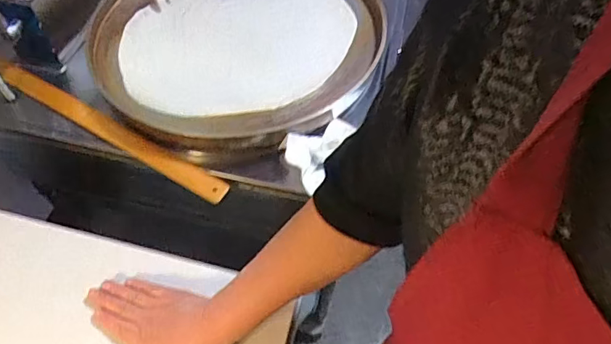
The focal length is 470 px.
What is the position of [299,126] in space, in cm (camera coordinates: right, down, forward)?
(-1.2, -7.7, 79.8)

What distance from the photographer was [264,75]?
936 mm

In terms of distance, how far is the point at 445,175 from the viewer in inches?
9.75

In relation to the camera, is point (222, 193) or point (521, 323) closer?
point (521, 323)

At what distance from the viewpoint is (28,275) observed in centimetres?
58.2

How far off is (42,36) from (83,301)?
0.573m

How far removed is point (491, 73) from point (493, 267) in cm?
8.7

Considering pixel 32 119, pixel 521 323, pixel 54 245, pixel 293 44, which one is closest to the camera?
pixel 521 323

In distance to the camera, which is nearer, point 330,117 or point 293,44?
point 330,117

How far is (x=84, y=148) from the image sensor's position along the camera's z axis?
81.2cm

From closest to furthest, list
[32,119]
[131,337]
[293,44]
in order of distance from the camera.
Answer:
[131,337]
[32,119]
[293,44]

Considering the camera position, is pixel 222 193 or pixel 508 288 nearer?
pixel 508 288

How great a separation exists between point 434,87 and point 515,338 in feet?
0.387

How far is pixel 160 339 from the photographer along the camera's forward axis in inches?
20.10

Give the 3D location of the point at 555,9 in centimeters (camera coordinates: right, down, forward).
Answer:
(9.8, -6.5, 20.3)

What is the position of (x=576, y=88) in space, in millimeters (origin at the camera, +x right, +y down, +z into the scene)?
(93, -29, 178)

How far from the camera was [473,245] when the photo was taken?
0.739 ft

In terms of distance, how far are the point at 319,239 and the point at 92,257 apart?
32.9cm

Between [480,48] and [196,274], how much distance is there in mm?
464

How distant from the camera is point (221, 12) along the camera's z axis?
3.254 ft

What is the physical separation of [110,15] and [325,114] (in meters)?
0.535

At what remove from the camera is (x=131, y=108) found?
0.774 metres

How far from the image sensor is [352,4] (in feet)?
3.240
